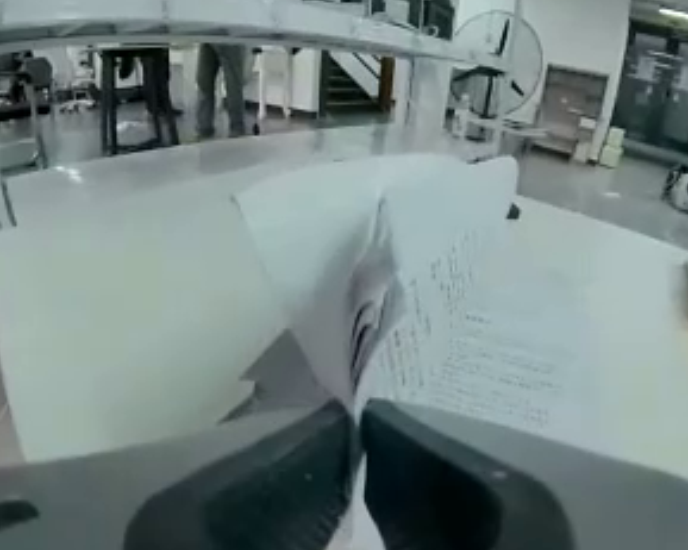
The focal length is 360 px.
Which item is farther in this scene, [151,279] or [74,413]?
[151,279]

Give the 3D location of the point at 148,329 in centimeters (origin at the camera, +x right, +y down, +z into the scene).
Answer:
(-13.5, 4.1, 23.6)

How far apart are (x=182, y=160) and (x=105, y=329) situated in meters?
0.934

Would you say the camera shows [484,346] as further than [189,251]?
No

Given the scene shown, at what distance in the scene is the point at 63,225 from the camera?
0.352 m

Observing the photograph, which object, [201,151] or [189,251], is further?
[201,151]

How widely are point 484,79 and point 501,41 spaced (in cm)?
32.6

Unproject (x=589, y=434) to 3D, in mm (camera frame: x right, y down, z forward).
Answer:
(140, 97, 179)

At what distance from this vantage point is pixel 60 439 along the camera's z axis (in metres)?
0.161

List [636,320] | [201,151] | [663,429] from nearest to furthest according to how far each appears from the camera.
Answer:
1. [663,429]
2. [636,320]
3. [201,151]

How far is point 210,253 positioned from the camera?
0.327 meters

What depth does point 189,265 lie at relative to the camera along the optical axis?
30.7 cm

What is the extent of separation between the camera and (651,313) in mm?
269

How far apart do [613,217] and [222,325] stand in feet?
11.749

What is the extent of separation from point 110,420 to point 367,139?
1.551 metres

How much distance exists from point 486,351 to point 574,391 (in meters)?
0.064

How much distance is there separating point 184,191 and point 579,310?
0.482m

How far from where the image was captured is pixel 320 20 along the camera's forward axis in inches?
23.40

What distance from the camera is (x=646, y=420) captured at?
0.181 metres

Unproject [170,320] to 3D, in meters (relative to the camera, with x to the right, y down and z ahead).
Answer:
(-0.123, 0.034, 0.246)

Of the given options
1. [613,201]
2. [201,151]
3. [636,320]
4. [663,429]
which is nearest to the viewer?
[663,429]

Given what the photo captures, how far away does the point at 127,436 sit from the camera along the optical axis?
0.558 feet

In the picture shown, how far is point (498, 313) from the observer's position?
10.82 inches
